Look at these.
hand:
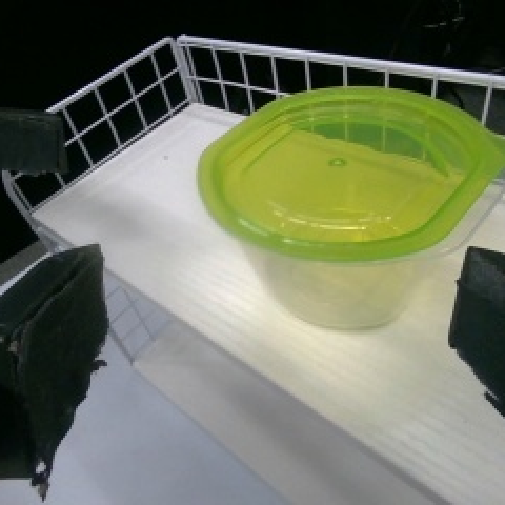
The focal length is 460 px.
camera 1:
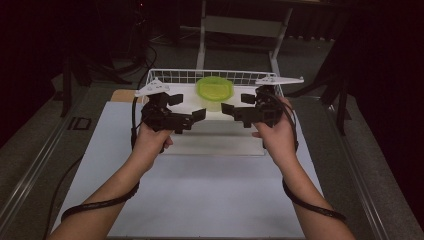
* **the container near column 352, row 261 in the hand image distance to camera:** 13 centimetres.
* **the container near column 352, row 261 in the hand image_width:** 10 centimetres.
